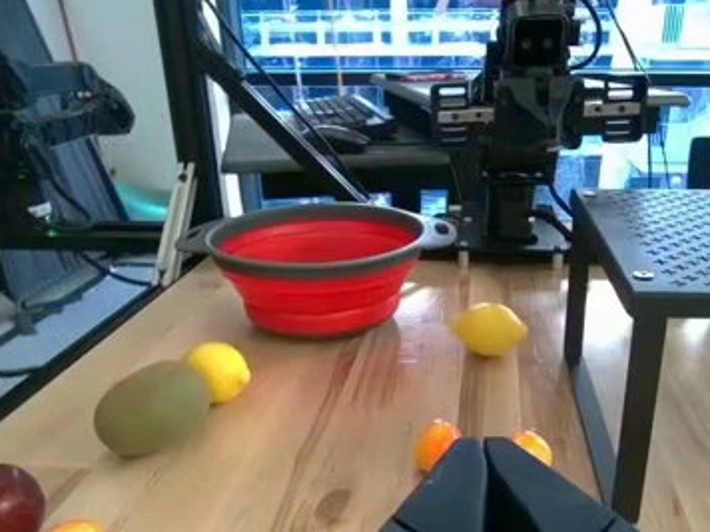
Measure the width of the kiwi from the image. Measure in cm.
7.1 centimeters
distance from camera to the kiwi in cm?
39.6 centimeters
